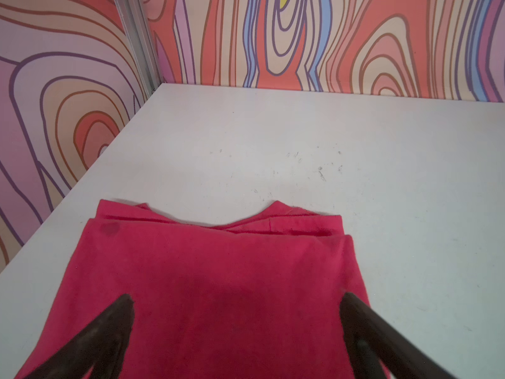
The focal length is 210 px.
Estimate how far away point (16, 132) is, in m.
0.240
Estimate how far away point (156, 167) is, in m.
0.285
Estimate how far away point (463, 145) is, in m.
0.291
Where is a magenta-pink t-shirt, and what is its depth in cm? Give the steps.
Location: (220, 263)
Opposite edges: (58, 289), (365, 289)
Span in the image = 365 - 58 = 307 px
True span: about 25.7 cm
Depth = focal length * true span / span in the image = 210 * 25.7 / 307 = 17.6 cm
